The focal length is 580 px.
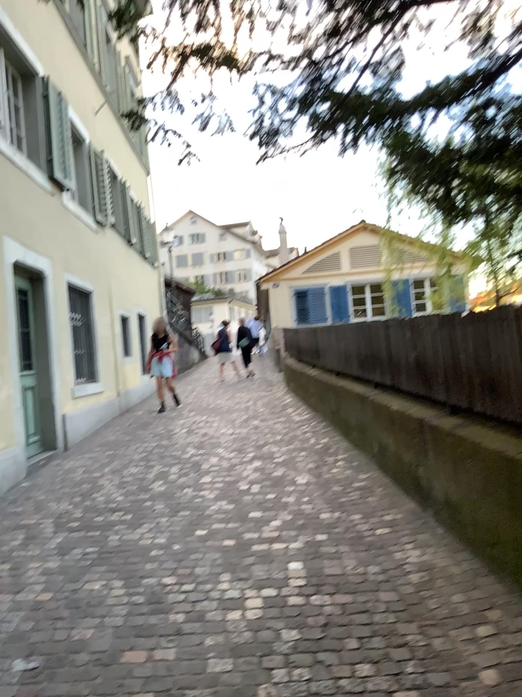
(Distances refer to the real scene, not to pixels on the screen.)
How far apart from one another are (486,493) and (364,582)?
2.57ft

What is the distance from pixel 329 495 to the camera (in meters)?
4.53

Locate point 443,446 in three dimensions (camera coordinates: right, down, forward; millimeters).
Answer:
(1163, 669, 3676)

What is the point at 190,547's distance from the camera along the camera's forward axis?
3.58m

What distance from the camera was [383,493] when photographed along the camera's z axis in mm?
4500

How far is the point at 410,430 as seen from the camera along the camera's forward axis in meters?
4.34

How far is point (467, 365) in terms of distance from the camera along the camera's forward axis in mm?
3391

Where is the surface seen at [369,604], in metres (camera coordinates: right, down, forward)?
(0.53, 1.26, 2.77)

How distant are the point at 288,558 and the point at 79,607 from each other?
1168 millimetres

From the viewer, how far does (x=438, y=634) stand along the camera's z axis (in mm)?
2494

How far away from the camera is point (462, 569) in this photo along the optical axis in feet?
10.0

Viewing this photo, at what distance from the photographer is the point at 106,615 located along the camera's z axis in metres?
2.79

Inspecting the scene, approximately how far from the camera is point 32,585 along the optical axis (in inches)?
124

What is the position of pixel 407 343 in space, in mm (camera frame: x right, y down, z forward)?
(1138, 17, 4457)

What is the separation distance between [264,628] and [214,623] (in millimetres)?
235
